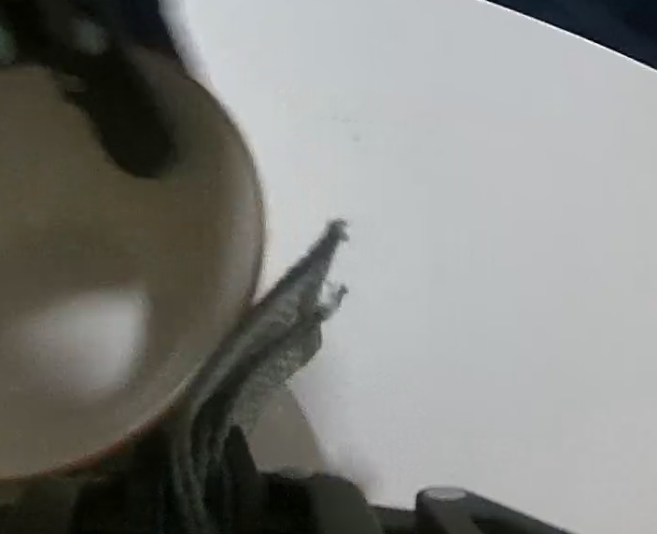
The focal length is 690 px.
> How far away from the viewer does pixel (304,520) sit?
The camera is separated from pixel (304,520) by 9.6 centimeters.
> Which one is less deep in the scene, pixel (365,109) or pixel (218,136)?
The nearer to the camera, of pixel (365,109) and pixel (218,136), is pixel (218,136).
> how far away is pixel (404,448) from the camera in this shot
Looking through the camera, pixel (404,448) is about 19.2 centimeters away.
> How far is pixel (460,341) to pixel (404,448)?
In the real scene, pixel (460,341) and pixel (404,448) are separated by 3.9 centimeters, point to point.
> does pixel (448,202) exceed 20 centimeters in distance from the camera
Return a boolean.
True
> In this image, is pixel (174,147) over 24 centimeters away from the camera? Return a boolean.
False
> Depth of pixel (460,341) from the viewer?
From the lens, pixel (460,341) is about 21.2 centimeters away.
